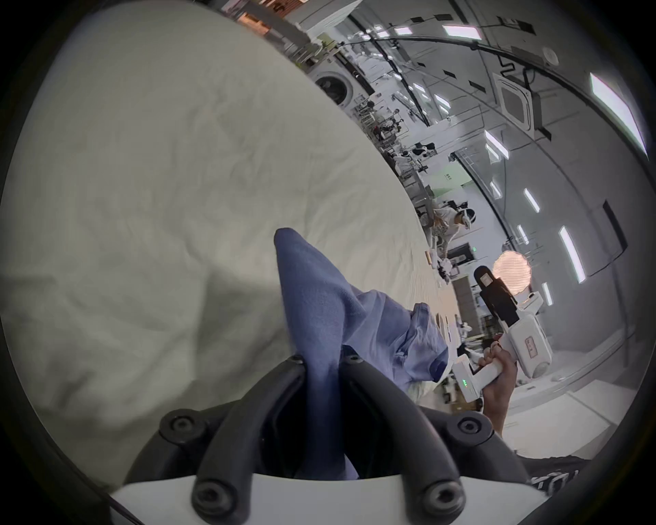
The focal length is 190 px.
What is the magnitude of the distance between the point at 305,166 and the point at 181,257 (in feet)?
0.748

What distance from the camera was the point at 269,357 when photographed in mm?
149

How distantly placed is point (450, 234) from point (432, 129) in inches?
232.83

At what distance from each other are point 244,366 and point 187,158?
0.615 ft

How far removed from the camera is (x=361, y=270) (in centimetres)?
30.6

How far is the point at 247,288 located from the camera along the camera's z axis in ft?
0.505

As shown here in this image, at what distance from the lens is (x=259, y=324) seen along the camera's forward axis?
152 mm

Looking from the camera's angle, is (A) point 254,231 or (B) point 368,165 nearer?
(A) point 254,231

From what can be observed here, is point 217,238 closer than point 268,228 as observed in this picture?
Yes

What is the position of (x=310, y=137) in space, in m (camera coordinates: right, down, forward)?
(-0.036, -0.245, 0.328)

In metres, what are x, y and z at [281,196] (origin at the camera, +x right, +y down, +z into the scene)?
(-0.055, -0.077, 0.214)

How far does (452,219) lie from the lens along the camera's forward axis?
2070 mm

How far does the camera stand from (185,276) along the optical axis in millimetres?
116

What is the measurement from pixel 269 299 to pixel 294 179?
164mm

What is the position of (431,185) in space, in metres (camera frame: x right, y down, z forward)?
(3.034, -2.300, 4.909)

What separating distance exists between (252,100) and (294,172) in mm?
156

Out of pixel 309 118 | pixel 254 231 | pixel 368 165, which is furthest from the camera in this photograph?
pixel 368 165

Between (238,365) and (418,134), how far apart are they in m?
8.137

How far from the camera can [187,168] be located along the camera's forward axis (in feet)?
0.421

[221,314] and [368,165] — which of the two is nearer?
[221,314]

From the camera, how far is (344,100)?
151.5cm

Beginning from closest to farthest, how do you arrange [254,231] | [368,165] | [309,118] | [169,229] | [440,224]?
[169,229] → [254,231] → [309,118] → [368,165] → [440,224]

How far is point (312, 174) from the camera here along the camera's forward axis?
28.4 cm
